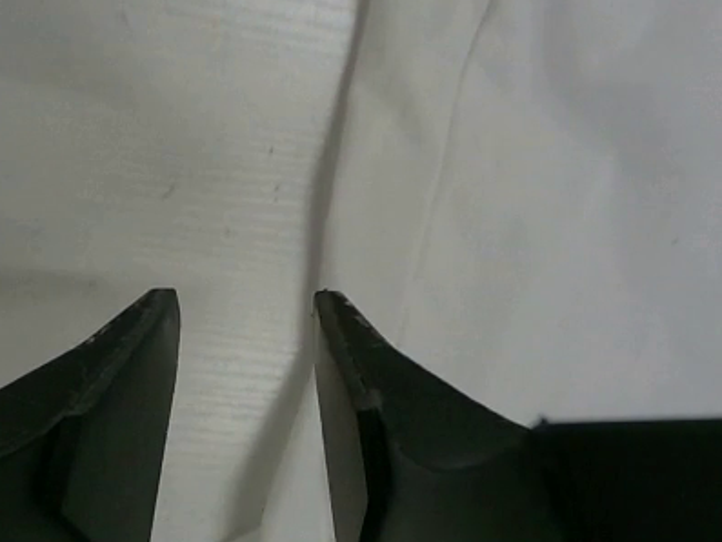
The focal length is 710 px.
In this picture, how far from the camera is the spot at pixel (262, 162)? A rough figure will do.
Answer: 8 in
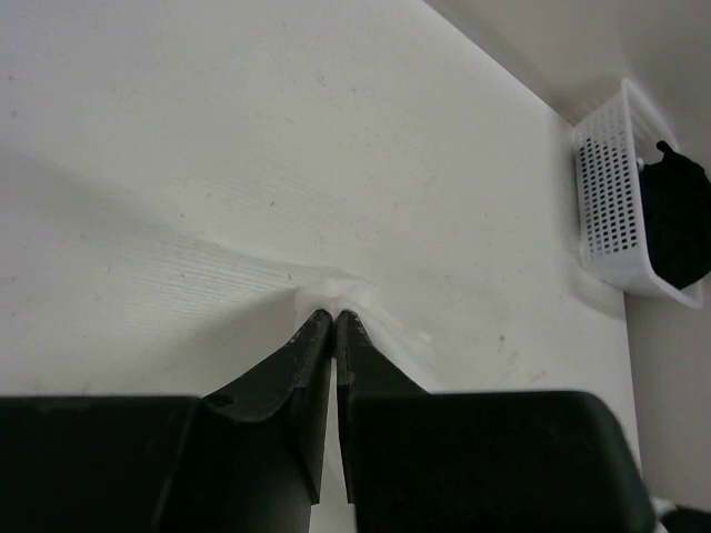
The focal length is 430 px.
In this picture, how far from the camera is the spot at pixel (318, 193)? A rough figure will do.
Answer: 16 in
